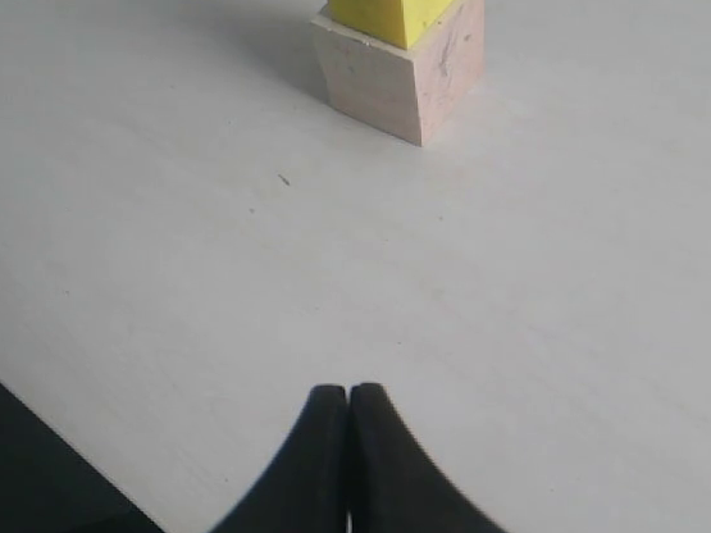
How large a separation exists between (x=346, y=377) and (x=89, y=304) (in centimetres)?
18.6

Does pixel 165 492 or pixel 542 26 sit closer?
pixel 165 492

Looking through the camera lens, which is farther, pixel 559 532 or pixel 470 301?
pixel 470 301

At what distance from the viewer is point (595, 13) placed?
470 mm

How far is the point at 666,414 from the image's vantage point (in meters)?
0.326

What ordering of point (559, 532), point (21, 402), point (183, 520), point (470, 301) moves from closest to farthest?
point (559, 532), point (183, 520), point (470, 301), point (21, 402)

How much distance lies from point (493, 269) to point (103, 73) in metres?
0.372

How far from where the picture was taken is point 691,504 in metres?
0.305

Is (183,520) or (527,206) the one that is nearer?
(183,520)

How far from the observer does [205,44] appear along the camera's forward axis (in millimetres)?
530

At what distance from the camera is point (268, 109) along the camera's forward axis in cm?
48.1

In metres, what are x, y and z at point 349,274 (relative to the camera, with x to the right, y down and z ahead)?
(-0.004, 0.005, 0.397)

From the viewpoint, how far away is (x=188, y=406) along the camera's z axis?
1.221 feet

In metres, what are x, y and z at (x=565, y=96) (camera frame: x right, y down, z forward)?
(0.144, -0.116, 0.437)

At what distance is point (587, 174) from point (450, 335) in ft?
0.455

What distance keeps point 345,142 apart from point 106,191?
0.182 m

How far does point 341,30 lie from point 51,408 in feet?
0.961

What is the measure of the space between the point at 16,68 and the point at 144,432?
0.375 metres

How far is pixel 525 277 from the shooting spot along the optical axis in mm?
376

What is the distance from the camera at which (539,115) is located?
0.433m

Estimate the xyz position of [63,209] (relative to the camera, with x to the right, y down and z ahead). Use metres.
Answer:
(-0.217, -0.042, 0.466)

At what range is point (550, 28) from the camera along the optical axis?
471mm

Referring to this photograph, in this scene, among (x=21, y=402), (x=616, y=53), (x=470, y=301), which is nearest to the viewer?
(x=470, y=301)
